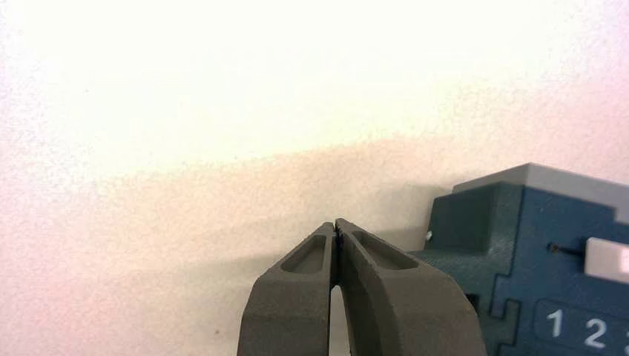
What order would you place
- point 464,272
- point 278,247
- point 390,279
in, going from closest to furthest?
point 390,279 < point 464,272 < point 278,247

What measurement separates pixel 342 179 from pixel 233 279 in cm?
9.6

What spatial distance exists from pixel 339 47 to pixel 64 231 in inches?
8.77

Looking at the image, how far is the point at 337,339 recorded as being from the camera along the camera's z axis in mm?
201

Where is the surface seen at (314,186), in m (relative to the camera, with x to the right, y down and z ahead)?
(0.000, 0.004, 0.213)

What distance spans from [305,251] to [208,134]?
0.144 metres

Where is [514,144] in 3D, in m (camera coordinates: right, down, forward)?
(0.136, -0.025, 0.217)

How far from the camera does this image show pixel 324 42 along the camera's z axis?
0.227m

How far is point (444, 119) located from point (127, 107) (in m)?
0.218

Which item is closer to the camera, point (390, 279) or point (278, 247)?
point (390, 279)

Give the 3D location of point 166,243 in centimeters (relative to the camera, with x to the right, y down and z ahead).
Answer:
(-9.6, 4.1, 20.8)

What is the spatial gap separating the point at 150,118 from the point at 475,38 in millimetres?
235

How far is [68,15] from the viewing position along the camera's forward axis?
230mm

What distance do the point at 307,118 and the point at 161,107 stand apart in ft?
0.331

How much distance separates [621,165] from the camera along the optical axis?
216 millimetres

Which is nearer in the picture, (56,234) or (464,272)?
(464,272)

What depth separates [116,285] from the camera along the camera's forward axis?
204mm

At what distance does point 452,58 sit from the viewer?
0.739 ft

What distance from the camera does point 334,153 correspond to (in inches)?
8.49

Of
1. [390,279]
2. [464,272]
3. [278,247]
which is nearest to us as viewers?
[390,279]

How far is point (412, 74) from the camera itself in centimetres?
22.3

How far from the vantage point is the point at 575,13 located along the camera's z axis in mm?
230
